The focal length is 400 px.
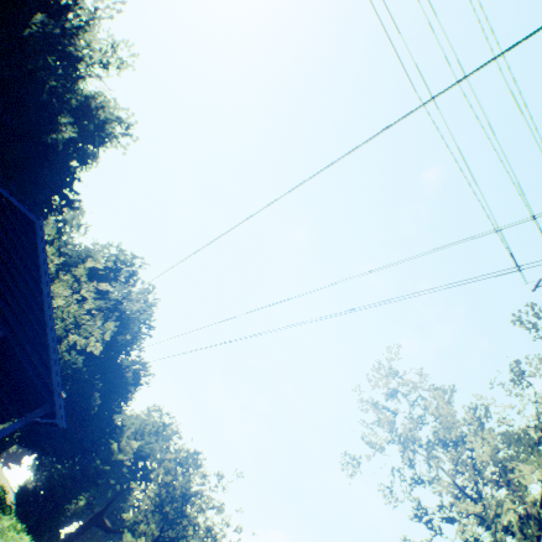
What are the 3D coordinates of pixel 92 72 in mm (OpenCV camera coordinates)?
(-22930, -25081, 57533)

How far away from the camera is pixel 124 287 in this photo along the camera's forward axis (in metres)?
75.3

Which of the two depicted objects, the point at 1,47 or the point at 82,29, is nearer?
the point at 1,47

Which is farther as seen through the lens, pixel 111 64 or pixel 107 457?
pixel 107 457

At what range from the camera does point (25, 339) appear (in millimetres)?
11825

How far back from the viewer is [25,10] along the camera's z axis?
3891cm

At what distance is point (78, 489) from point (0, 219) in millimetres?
76509

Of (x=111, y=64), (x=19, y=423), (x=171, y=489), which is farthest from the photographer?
(x=111, y=64)

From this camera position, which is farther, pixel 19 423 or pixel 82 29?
pixel 82 29

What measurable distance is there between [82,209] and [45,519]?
5546 centimetres

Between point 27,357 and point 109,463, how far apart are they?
3032 inches

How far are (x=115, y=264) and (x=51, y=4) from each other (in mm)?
38934

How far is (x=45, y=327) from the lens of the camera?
40.1 ft

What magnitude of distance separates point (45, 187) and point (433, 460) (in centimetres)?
5178

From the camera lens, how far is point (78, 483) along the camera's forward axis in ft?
237

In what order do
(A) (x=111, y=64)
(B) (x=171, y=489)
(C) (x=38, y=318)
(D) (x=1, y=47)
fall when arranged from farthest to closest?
(A) (x=111, y=64), (B) (x=171, y=489), (D) (x=1, y=47), (C) (x=38, y=318)

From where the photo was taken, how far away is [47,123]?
142 feet

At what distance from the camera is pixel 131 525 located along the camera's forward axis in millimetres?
76060

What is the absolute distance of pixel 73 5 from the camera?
4816 centimetres

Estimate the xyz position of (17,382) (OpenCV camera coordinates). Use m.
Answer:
(-8.62, 3.99, 13.93)

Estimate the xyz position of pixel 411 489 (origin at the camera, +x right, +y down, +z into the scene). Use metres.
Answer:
(5.67, 8.88, 14.55)

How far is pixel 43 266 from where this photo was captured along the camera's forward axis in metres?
12.2

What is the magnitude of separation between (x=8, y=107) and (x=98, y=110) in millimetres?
21896
